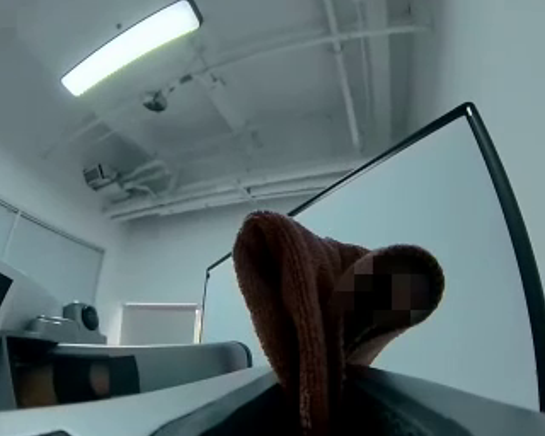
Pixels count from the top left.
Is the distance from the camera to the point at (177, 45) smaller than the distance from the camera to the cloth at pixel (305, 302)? no
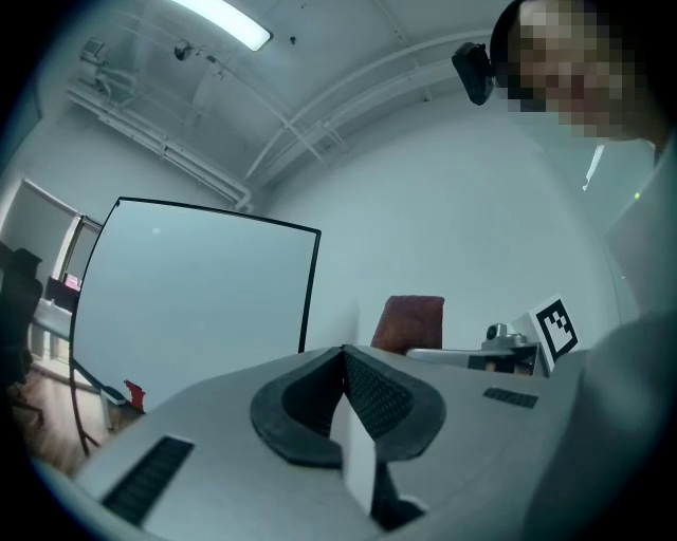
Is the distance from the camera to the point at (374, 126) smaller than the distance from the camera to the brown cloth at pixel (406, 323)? no
